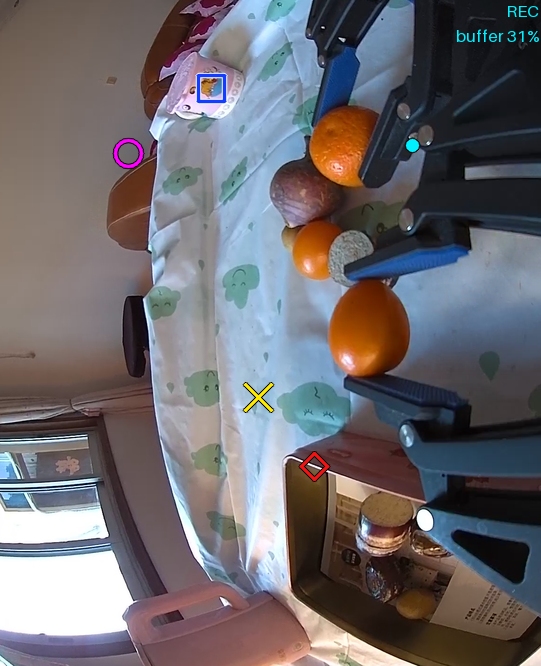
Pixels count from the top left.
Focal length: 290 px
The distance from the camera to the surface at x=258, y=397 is 11 inches.
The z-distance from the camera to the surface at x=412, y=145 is 4 inches.
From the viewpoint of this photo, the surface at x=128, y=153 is 75 inches away.
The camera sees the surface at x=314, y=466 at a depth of 6 inches.
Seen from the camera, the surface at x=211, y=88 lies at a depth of 11 inches.
